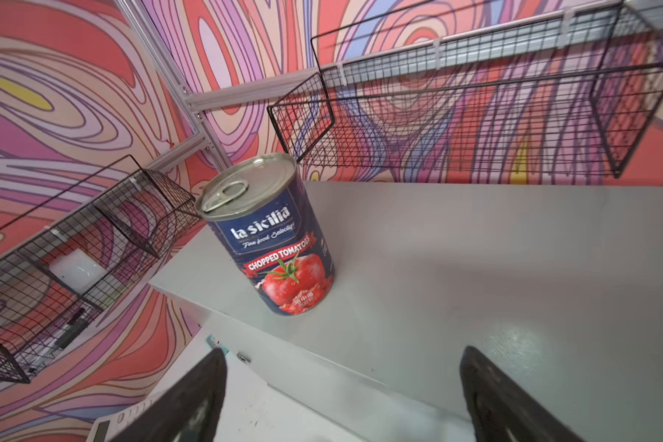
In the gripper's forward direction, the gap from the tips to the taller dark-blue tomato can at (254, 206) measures 0.08 metres.
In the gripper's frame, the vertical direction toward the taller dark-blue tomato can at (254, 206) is up.
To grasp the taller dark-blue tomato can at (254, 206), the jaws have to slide left.
